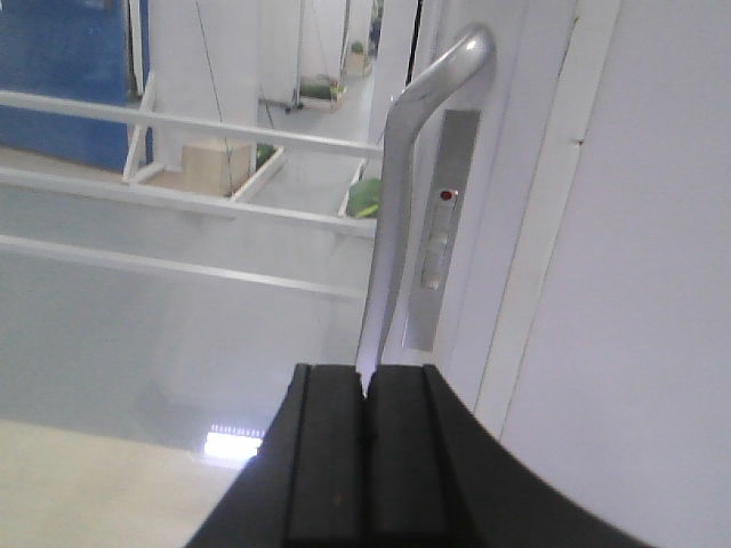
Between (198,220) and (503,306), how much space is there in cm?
27.1

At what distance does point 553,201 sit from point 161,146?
12.57 inches

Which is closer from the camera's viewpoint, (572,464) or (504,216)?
(504,216)

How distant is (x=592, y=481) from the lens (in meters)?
0.562

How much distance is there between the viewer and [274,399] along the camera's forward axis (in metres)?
0.550

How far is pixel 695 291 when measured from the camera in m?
0.475

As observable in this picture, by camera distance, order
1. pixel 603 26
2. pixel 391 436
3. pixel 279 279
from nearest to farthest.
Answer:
pixel 391 436
pixel 603 26
pixel 279 279

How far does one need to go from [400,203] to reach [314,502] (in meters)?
0.363

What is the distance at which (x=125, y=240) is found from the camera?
49.7cm

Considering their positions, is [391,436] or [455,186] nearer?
[391,436]

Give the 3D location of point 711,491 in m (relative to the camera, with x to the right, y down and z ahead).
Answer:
(0.339, 0.229, 0.555)

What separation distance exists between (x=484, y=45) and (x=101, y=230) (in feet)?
1.157

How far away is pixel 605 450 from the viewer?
54.6cm

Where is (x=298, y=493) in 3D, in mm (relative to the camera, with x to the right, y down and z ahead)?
(-9, 33, 78)

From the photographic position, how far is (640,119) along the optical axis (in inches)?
16.75

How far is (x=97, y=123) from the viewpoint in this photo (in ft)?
1.550

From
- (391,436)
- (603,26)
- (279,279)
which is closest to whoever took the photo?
(391,436)

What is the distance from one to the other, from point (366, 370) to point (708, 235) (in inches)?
11.91

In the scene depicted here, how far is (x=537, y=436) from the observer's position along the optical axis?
545mm

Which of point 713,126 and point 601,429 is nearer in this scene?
point 713,126

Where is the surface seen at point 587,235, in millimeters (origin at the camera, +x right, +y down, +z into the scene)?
(182, -17, 461)

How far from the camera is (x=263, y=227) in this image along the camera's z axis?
0.476 metres

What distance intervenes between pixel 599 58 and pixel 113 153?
38.6 centimetres
